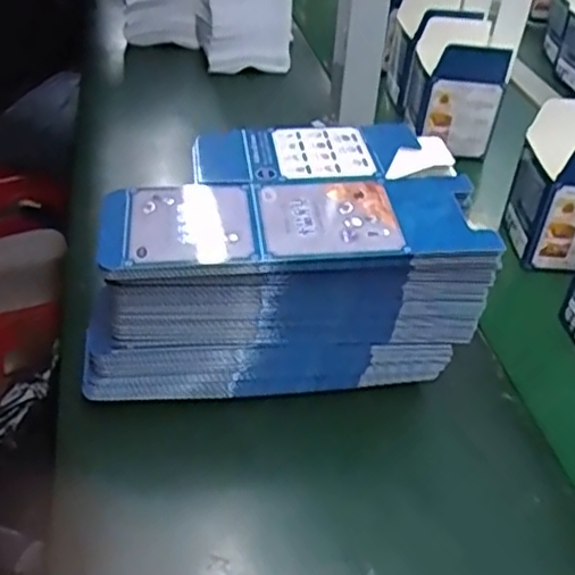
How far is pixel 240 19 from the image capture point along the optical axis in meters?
0.83

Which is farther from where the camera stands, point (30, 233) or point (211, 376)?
point (30, 233)

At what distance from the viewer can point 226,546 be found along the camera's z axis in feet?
1.36

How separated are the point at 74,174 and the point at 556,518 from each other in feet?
3.15

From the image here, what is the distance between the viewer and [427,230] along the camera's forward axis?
44.1 centimetres

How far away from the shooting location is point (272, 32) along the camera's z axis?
84.7 centimetres

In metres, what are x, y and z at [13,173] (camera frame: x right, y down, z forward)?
(-0.457, -0.190, 1.191)

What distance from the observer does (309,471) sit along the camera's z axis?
0.46 meters

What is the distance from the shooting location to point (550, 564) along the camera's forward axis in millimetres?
420

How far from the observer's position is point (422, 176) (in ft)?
1.59

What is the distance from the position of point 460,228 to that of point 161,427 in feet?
0.75

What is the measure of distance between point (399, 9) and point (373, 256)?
504 millimetres

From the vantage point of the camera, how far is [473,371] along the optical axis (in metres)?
0.52

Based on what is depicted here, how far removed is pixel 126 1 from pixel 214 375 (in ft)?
1.89

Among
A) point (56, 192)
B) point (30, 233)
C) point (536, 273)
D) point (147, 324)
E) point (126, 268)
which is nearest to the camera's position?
point (126, 268)

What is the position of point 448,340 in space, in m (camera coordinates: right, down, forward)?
(0.107, 0.035, 0.485)

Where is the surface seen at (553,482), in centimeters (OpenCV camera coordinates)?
(16.7, 12.2, 46.2)

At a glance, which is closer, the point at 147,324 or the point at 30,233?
the point at 147,324

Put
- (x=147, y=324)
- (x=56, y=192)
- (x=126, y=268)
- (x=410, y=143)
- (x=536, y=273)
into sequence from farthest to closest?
(x=56, y=192)
(x=536, y=273)
(x=410, y=143)
(x=147, y=324)
(x=126, y=268)

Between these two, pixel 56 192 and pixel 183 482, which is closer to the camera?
pixel 183 482

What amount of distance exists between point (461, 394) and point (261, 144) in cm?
22.2

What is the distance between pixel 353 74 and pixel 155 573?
19.68 inches

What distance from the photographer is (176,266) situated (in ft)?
1.38
